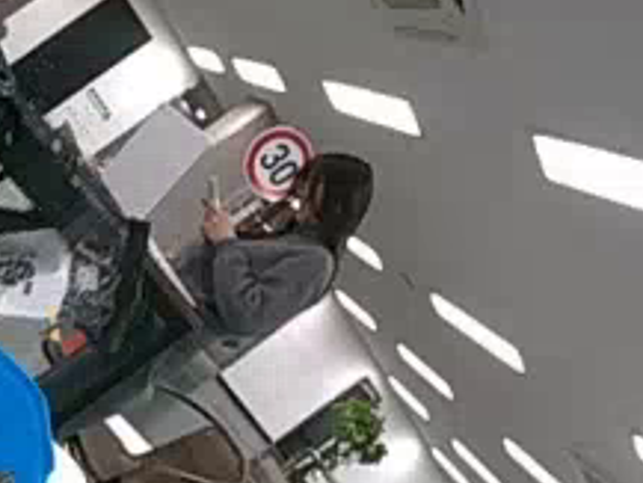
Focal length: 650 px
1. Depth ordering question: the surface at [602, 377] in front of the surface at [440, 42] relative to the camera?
no
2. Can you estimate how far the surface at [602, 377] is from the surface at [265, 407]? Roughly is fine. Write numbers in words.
three hundred ninety-eight centimetres
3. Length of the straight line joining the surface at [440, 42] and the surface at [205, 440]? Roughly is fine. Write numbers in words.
two hundred forty-five centimetres
